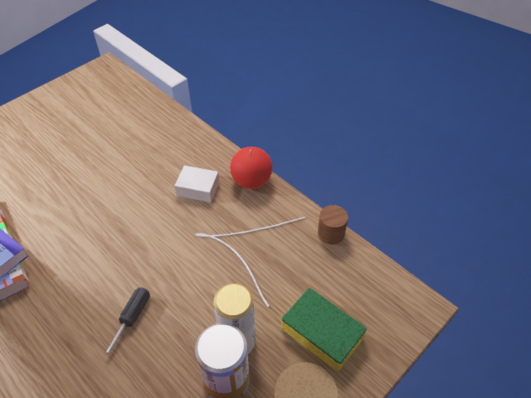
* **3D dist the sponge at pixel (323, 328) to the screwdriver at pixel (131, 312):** 294 mm.
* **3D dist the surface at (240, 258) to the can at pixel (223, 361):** 257 mm.
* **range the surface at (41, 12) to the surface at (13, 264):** 2552 mm.
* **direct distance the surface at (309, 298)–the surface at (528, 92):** 2342 mm.
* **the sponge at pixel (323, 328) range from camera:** 753 mm.
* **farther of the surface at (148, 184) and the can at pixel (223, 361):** The surface at (148, 184).
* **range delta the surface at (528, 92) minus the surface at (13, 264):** 1787 mm.
